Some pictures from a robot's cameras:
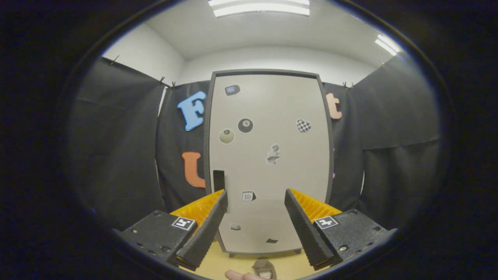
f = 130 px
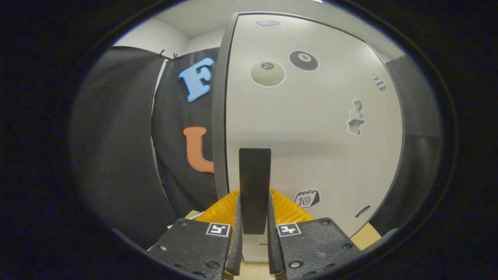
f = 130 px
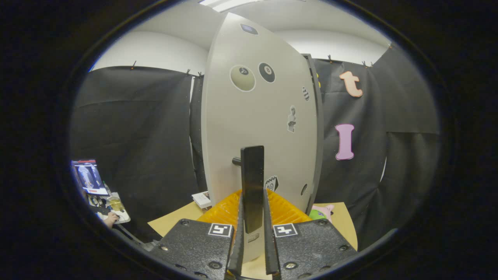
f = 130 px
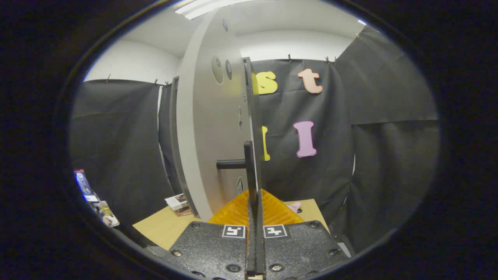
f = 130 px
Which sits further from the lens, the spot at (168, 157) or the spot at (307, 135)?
spot at (168, 157)

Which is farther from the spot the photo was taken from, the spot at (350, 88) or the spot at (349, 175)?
spot at (349, 175)

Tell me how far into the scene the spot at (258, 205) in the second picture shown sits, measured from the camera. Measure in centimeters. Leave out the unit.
12.3

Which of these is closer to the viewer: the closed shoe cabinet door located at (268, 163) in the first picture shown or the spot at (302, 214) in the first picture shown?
spot at (302, 214) in the first picture shown

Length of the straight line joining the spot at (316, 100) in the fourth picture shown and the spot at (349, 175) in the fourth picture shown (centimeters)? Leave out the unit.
80.0

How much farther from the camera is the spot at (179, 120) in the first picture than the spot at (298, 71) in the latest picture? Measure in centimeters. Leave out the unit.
16.2

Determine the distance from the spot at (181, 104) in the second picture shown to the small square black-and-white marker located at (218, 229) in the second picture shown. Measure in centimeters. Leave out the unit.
92.6

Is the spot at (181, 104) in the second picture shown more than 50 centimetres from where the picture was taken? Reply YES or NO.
YES.

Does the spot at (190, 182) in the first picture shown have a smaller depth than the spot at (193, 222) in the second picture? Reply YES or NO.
NO.

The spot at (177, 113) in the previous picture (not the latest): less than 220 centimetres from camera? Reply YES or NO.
YES.

